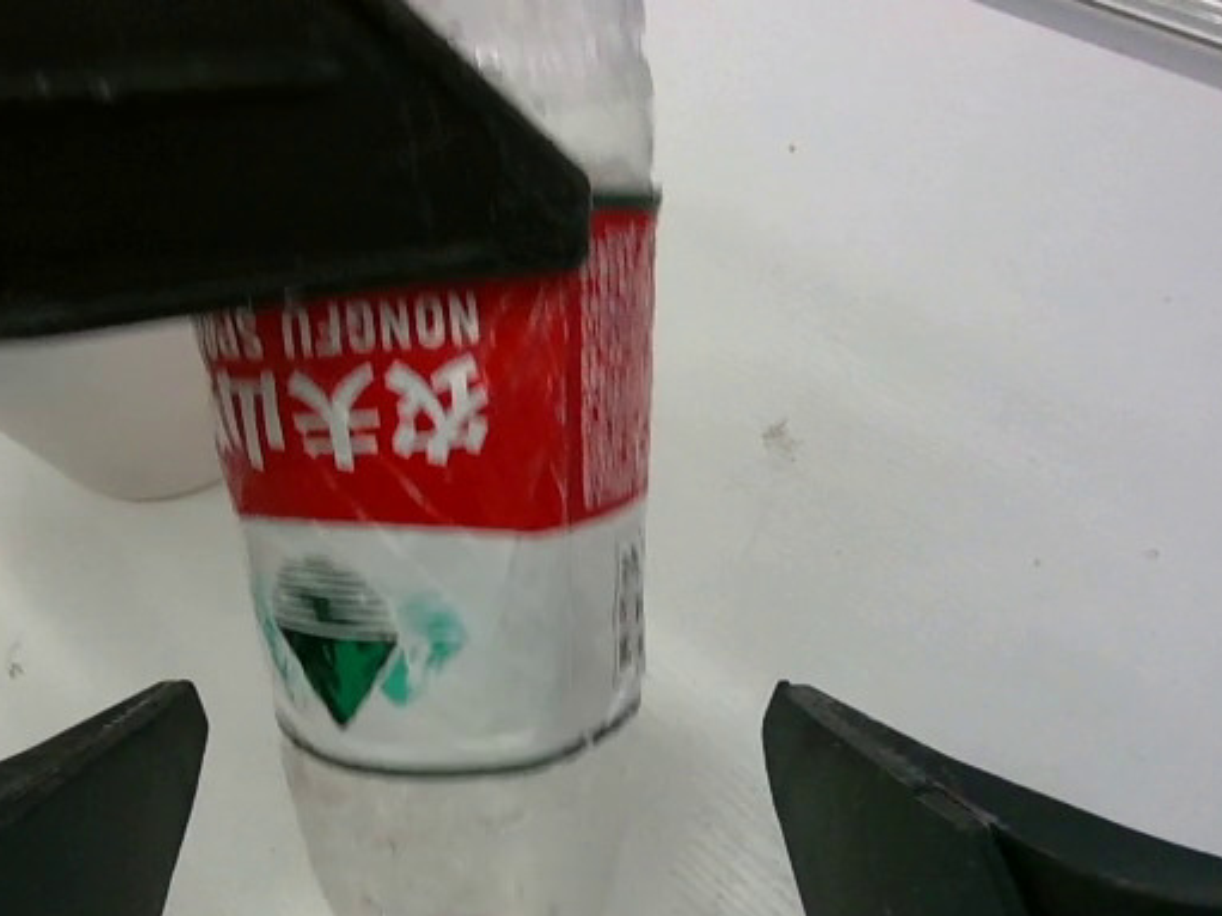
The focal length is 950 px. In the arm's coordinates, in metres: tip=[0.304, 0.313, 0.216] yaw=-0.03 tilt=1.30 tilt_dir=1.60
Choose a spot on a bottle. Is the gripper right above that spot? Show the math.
Bottle: at (438, 599)
Going straight down, the gripper lands at: (608, 875)
Error right in the image ≈ -0.001 m
Error up in the image ≈ 0.010 m
Image right, in the arm's axes = (cos(yaw), sin(yaw)) = (cos(-0.03), sin(-0.03)) = (1.000, -0.030)
Image up, in the arm's axes = (-sin(yaw), cos(yaw)) = (0.030, 1.000)
Move = error right * image right + error up * image up = -0.001 * (1.000, -0.030) + 0.010 * (0.030, 1.000) = (-0.001, 0.010) m
Goal = tip + move = (0.304, 0.313) + (-0.001, 0.010) = (0.303, 0.323) m
Length of the move = sqrt((-0.001)^2 + 0.010^2) = 0.010 m
Lined up (within 0.02 m)? 0.010 < 0.02, so yes
